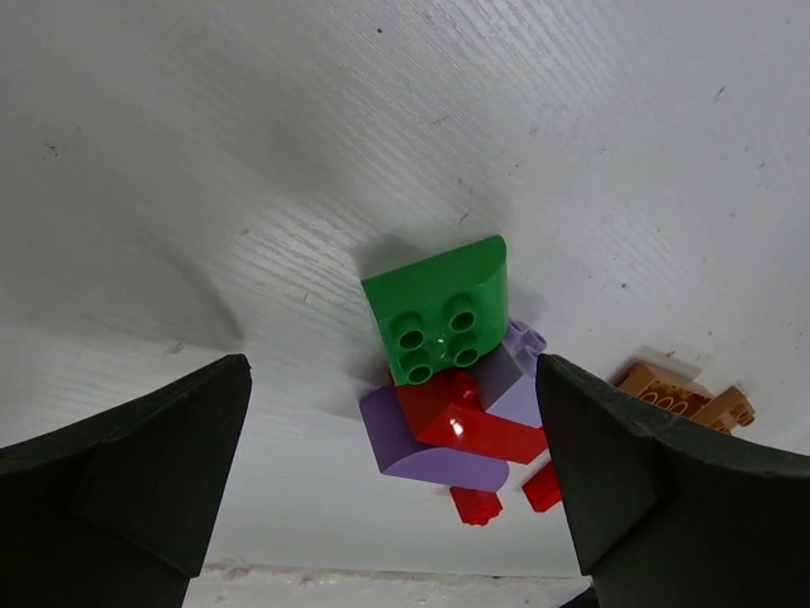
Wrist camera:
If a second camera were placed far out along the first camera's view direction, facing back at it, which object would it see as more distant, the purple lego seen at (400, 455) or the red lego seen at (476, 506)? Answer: the purple lego
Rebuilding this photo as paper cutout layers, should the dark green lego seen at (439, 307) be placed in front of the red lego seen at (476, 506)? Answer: yes
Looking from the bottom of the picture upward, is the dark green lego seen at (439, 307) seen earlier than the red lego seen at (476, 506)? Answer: no
